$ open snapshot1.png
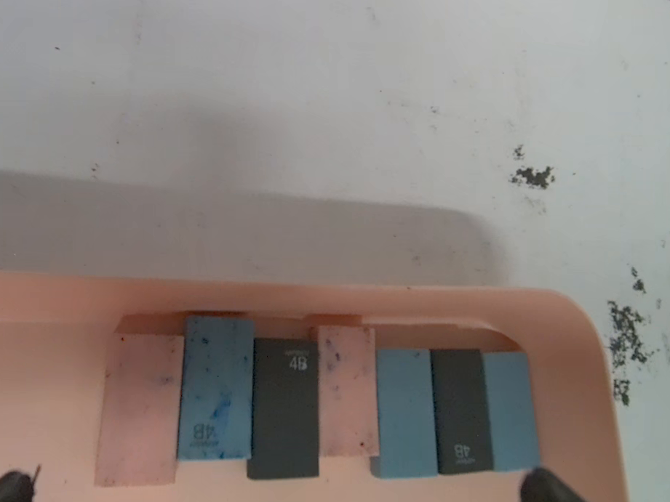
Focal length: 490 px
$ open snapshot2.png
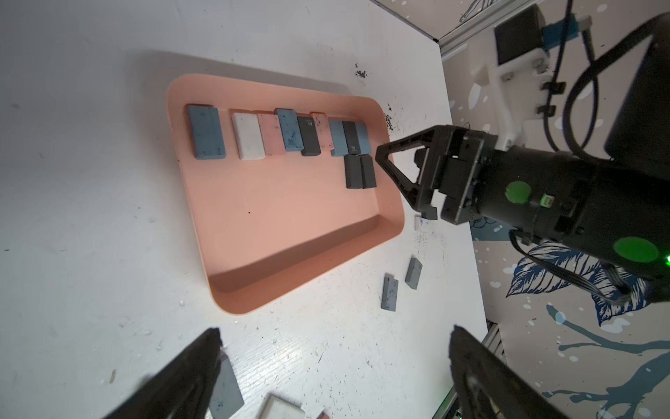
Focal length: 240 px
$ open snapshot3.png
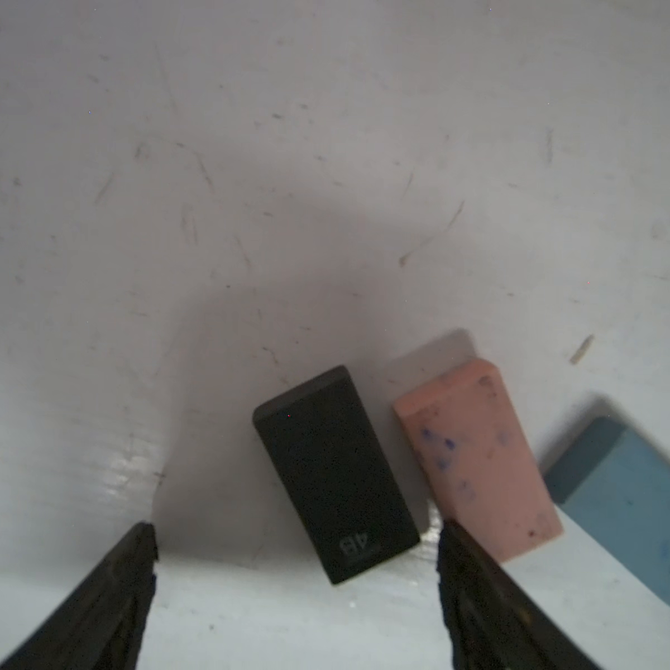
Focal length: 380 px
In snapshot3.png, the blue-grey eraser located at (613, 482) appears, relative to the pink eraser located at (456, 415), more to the right.
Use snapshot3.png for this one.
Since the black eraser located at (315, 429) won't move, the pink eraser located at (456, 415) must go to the left in the image to meet it.
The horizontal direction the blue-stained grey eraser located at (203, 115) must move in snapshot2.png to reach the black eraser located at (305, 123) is right.
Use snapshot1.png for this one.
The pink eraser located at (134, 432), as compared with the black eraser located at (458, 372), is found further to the left in the image.
